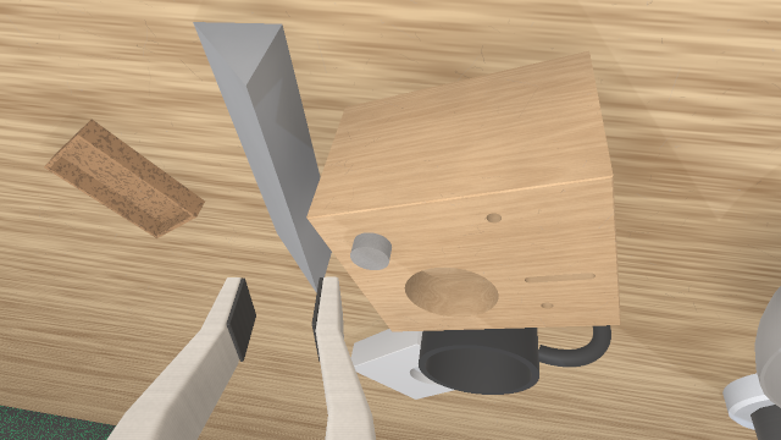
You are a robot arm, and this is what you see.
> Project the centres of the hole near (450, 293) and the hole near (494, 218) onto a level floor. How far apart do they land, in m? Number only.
0.058
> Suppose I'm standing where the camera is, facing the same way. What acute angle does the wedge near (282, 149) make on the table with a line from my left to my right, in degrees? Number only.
86
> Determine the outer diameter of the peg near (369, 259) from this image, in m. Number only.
0.016
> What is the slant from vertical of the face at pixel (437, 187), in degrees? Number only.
0
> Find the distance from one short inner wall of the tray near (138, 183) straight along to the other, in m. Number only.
0.075
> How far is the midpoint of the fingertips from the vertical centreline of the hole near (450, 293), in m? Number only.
0.090
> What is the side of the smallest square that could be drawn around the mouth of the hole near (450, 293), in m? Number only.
0.043
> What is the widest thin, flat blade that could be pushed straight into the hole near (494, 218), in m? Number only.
0.006
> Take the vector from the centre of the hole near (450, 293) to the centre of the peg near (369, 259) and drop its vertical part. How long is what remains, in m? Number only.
0.047
